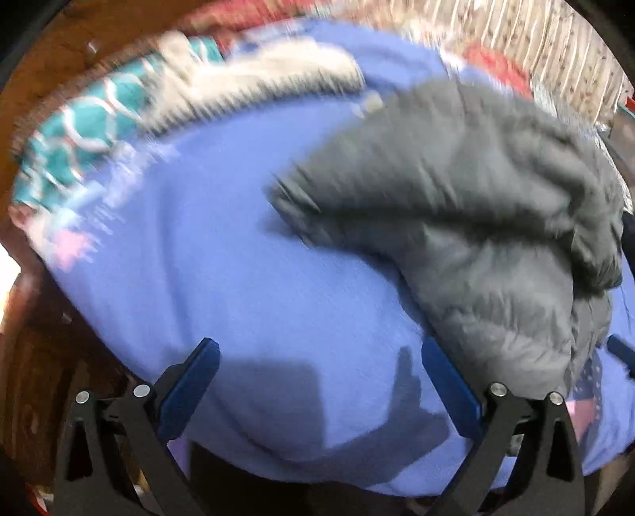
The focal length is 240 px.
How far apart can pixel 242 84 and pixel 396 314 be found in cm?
43.2

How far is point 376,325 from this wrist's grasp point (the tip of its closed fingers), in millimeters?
34

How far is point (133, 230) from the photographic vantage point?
176 millimetres

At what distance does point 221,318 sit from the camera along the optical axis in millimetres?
137

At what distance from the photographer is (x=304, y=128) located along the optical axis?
0.286 metres

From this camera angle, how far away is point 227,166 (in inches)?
8.94

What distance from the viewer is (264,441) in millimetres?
112

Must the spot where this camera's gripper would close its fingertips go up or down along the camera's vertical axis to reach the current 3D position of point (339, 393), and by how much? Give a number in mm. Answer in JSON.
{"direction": "down", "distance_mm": 30}

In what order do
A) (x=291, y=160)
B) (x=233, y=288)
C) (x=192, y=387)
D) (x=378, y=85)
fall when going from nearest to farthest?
1. (x=192, y=387)
2. (x=233, y=288)
3. (x=291, y=160)
4. (x=378, y=85)

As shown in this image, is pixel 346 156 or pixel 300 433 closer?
pixel 300 433

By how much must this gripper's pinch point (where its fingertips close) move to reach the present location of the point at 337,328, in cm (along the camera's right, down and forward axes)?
(1.1, -0.1, 0.3)

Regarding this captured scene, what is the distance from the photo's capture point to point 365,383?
116 mm

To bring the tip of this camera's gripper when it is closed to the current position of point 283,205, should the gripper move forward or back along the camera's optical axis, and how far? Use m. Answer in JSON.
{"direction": "forward", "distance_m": 0.029}

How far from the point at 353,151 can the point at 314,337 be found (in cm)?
10.9

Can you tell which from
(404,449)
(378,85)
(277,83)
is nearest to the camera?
(404,449)

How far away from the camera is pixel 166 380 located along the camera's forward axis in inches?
2.74

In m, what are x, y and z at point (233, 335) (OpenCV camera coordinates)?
(-0.049, 0.038, 0.131)

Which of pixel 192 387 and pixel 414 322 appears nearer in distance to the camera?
pixel 192 387

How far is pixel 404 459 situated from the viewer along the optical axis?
0.104 m

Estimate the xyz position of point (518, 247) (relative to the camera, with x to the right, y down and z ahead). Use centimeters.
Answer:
(10.9, -1.2, 9.9)

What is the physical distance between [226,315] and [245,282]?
0.083 feet

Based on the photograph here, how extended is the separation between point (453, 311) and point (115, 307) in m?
0.243

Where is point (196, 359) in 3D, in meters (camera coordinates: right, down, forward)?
(-0.051, 0.037, 0.088)

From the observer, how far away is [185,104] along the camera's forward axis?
0.931ft

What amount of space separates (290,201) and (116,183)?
26.1 centimetres

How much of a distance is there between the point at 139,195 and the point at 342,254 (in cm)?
22.7
